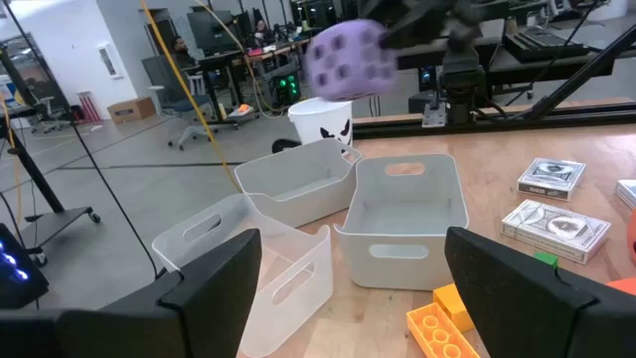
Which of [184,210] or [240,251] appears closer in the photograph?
[240,251]

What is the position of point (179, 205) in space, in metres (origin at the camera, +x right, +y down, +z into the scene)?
(-1.137, 0.186, 2.579)

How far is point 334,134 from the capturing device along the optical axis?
0.651m

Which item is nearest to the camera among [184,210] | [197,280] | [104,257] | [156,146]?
[197,280]

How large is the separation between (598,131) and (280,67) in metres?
4.979

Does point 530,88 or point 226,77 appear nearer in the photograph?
point 530,88

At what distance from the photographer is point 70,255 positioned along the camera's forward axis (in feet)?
7.354

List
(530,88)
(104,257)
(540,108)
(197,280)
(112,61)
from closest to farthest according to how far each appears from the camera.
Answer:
(197,280)
(540,108)
(530,88)
(104,257)
(112,61)

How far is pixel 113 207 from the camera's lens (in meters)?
2.830

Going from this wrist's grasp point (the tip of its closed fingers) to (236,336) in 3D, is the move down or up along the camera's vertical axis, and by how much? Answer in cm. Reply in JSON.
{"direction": "down", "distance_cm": 2.2}

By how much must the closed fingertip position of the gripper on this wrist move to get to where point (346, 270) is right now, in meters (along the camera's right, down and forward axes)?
(0.021, 0.091, 0.289)

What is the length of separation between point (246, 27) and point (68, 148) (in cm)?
320.6

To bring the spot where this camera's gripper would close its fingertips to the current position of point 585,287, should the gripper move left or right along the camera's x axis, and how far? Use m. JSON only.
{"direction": "right", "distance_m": 0.043}

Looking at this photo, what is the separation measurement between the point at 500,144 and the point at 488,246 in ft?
2.073

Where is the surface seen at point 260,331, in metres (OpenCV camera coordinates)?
(-0.056, 0.140, 0.301)

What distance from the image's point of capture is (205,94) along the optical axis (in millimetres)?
4229

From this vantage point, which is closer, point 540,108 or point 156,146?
point 540,108

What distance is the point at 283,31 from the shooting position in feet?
15.954

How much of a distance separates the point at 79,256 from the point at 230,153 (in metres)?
1.656

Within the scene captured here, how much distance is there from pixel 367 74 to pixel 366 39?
0.039 metres

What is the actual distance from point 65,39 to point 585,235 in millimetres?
7198

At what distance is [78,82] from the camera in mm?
5618

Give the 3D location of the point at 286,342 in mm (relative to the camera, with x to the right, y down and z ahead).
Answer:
(-34, 162, 324)

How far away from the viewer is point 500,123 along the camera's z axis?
687 mm

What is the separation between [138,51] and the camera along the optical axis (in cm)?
558.6

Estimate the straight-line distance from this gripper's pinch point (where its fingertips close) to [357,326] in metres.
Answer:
0.253

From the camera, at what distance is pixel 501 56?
1028 mm
